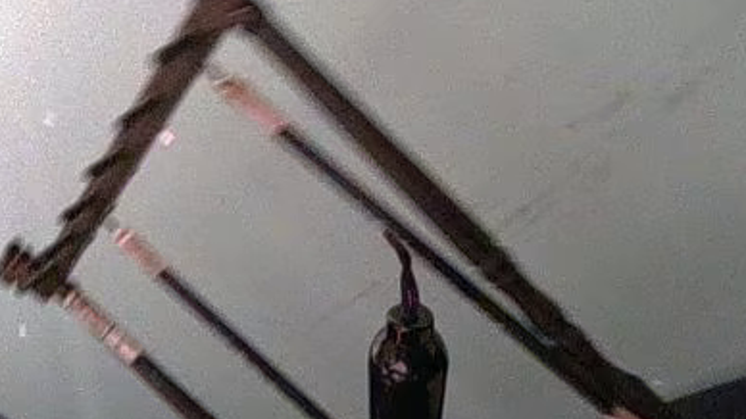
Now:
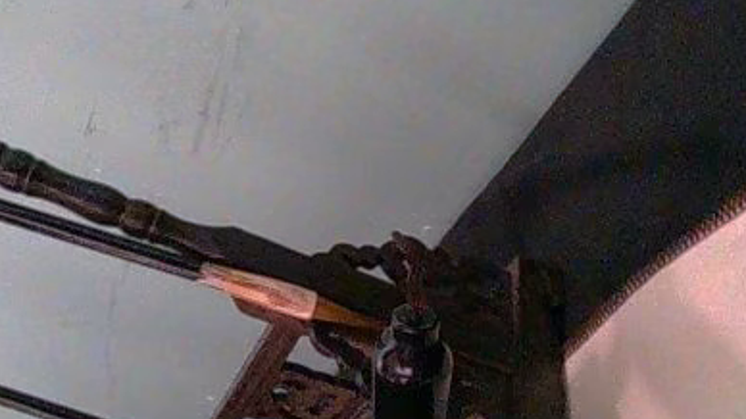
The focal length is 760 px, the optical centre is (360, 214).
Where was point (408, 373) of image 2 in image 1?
on the gripper
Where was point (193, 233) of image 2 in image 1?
[609, 371]
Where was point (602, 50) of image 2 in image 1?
out of view
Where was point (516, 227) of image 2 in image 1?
out of view
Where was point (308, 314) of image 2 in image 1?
out of view
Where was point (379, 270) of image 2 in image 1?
out of view
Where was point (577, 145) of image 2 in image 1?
out of view
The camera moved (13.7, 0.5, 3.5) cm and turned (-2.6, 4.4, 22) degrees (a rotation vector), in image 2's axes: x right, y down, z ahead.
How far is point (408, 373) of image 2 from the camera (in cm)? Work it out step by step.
Same point in image 1: it moves with the camera, so can't triangulate
Depth by eye ~ 12.1 cm
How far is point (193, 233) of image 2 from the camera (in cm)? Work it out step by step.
Same point in image 1: (609, 371)
Lens distortion: small
Without the rotation = (609, 371) rotated by (2.6, -4.4, -22) degrees = (579, 242)
Parallax in x = 579 - 193 = 386 px
Pixels from centre = 579 - 360 = 219 px
Depth = (focal length * move right - pixels from centre * move ahead) / parallax = (760 * 13.7 - 219 * 3.5) / 386 = (10412 - 766.5) / 386 = 9645.5 / 386 = 25.0 cm
